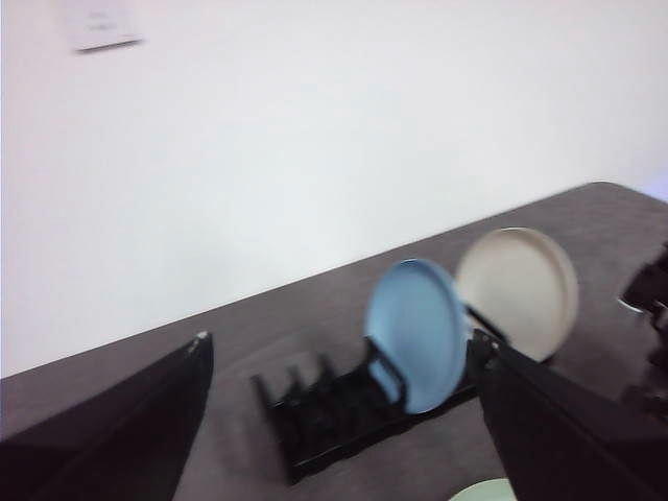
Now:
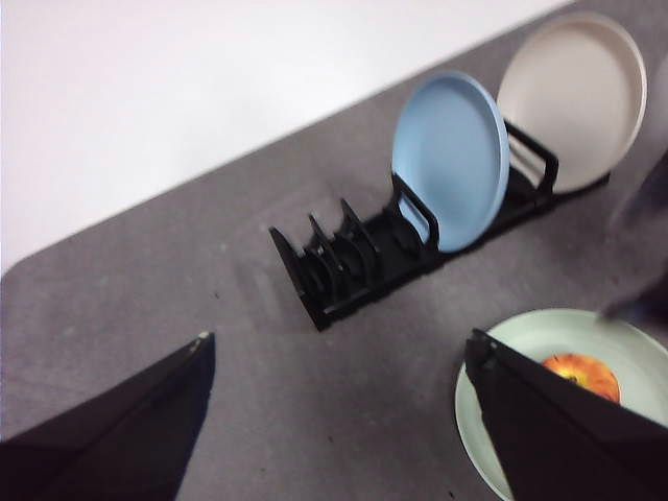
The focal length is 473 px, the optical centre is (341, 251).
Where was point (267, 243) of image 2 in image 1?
[245, 391]
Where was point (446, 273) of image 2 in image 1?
[413, 436]
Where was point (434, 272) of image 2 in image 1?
[402, 434]
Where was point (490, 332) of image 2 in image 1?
[453, 496]
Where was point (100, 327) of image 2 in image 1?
hidden
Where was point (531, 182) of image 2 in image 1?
hidden
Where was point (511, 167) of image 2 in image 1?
[469, 340]
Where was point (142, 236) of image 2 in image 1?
[119, 374]
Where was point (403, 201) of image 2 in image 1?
[376, 362]
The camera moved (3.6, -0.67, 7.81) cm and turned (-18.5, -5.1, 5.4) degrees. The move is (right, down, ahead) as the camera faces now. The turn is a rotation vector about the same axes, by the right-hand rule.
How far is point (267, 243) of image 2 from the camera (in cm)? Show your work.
Same point in image 1: (245, 391)
Lens distortion: small
Without the rotation = (245, 391) rotated by (18.5, 5.1, -5.4) degrees = (297, 240)
Parallax in x = 297 − 267 = 30 px
Pixels from centre = 297 − 341 = -44 px
Depth = (focal length × move right − pixels from centre × move ahead) ÷ parallax = (473 × 3.6 − (-44) × 7.81) ÷ 30 = (1702.8 − (-343.64)) ÷ 30 = 2046.44 ÷ 30 = 68.2 cm
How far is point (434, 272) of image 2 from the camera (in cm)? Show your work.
Same point in image 1: (402, 434)
Lens distortion: small
Without the rotation = (402, 434) rotated by (18.5, 5.1, -5.4) degrees = (449, 267)
Parallax in x = 449 − 434 = 15 px
Pixels from centre = 449 − 341 = 108 px
Depth = (focal length × move right − pixels from centre × move ahead) ÷ parallax = (473 × 3.6 − 108 × 7.81) ÷ 15 = (1702.8 − 843.48) ÷ 15 = 859.32 ÷ 15 = 57.3 cm
